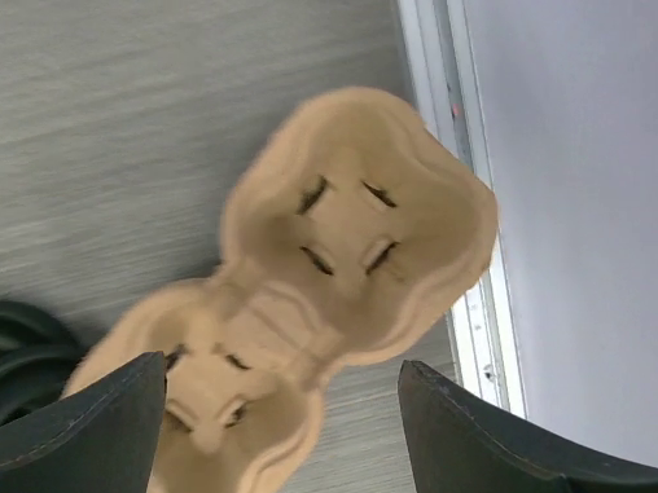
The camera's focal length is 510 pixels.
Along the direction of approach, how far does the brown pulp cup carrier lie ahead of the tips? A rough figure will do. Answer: 0.11 meters.
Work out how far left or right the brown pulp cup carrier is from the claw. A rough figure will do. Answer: Right: 0.04 meters.
